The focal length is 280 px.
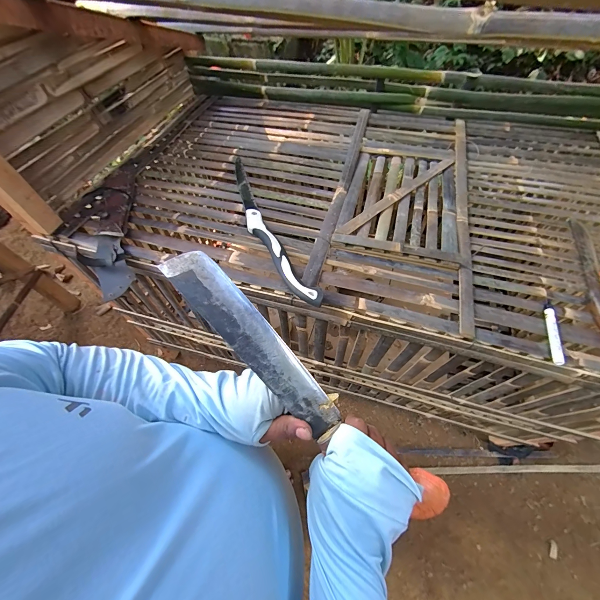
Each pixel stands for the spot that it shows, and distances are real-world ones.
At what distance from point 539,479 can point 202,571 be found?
60.18 inches

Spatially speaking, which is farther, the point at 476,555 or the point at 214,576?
the point at 476,555

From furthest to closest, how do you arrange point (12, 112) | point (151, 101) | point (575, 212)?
point (151, 101) > point (575, 212) > point (12, 112)

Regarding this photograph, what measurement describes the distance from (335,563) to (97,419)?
0.239 m

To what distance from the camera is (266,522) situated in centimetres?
25.4

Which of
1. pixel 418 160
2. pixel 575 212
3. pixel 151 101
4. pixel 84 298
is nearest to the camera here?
pixel 575 212

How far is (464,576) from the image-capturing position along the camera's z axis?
3.263 ft

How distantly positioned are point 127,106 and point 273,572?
1.214 metres

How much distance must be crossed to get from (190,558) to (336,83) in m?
1.230

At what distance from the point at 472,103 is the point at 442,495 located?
1123 millimetres

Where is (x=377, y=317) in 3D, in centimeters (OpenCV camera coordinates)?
(16.2, 3.6, 58.0)

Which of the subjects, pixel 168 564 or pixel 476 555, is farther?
pixel 476 555

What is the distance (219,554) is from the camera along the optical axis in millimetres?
195

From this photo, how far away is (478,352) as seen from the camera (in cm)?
56.5

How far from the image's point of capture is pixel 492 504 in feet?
3.631

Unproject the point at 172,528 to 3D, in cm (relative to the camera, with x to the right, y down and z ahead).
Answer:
(-8.6, 15.3, 18.6)

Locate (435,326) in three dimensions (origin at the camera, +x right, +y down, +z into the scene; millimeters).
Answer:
(276, 54, 564)

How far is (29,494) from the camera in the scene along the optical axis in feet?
0.467

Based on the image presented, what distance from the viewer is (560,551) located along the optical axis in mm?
1038

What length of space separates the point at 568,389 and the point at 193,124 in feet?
4.431

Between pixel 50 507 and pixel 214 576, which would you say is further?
pixel 214 576

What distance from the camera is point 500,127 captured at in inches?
37.07

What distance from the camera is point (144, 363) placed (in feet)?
1.108
